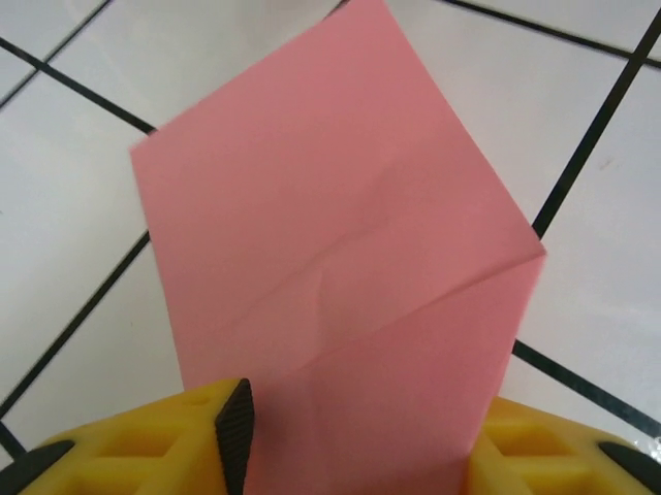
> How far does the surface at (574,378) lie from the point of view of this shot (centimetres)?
9.7 centimetres.
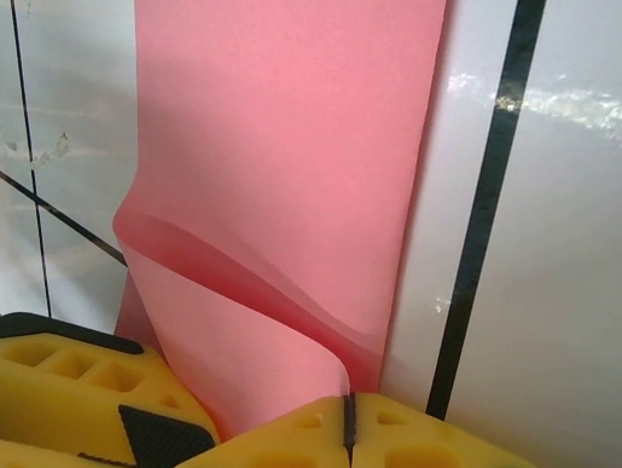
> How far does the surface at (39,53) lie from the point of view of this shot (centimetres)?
18.2 centimetres.
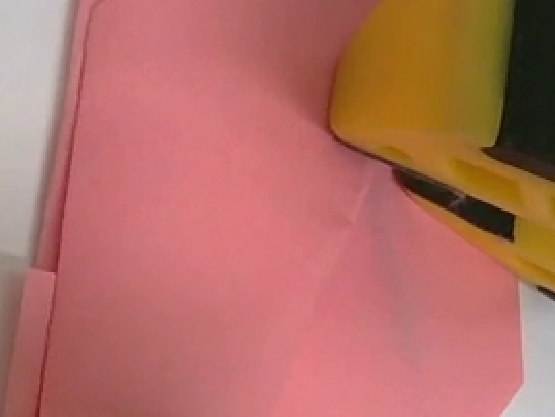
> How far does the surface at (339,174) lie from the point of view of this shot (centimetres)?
13.2 centimetres.
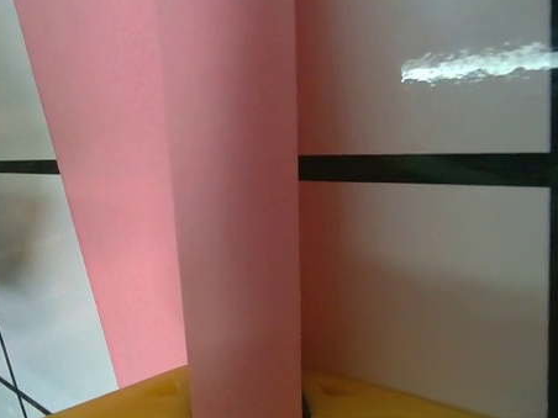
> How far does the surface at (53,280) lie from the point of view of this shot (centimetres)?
14.6 centimetres.
